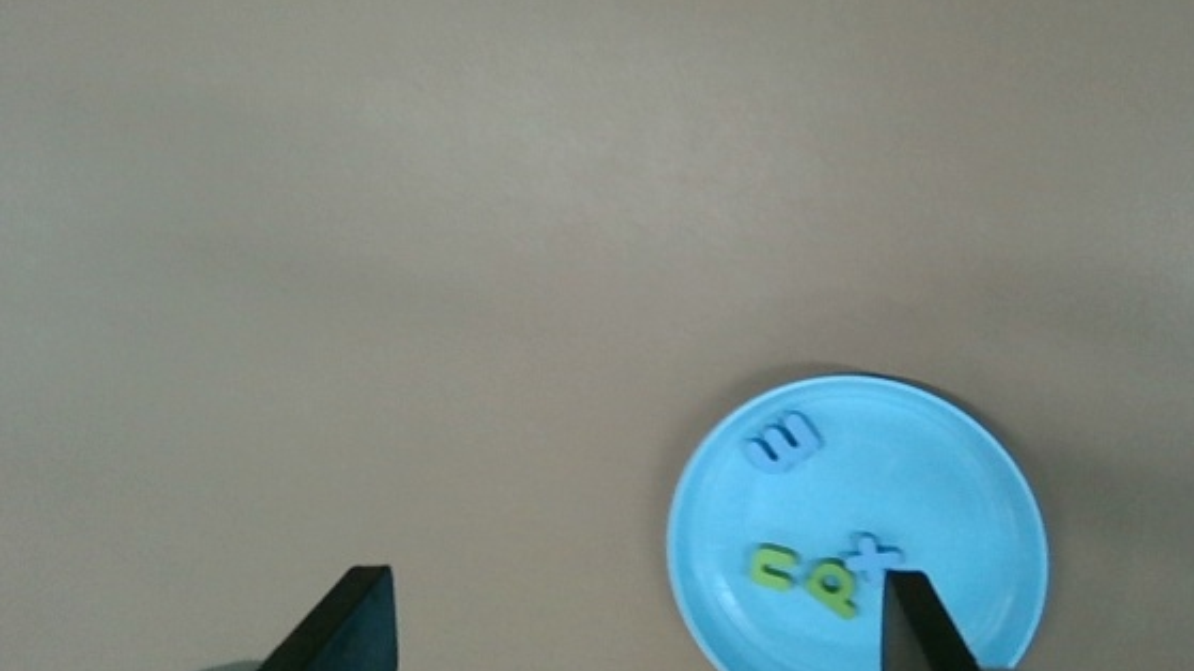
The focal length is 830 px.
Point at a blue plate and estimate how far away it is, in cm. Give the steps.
Position in the image: (846, 477)
Edges: (693, 636), (1014, 461)
Span in the image = √((1014 - 693)² + (636 - 461)²) = 366 px
Real span ≈ 20.0 cm
Distance = focal length · real span / span in the image = 830 · 20.0 / 366 = 45.4 cm
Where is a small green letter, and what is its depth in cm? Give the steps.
Position in the image: (834, 582)
Edges: (814, 567), (855, 608)
Span in the image = √((855 - 814)² + (608 - 567)²) = 58 px
Real span ≈ 3.3 cm
Distance = focal length · real span / span in the image = 830 · 3.3 / 58 = 47.2 cm
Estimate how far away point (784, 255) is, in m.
0.46
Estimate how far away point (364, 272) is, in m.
0.51
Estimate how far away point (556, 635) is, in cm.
51.1
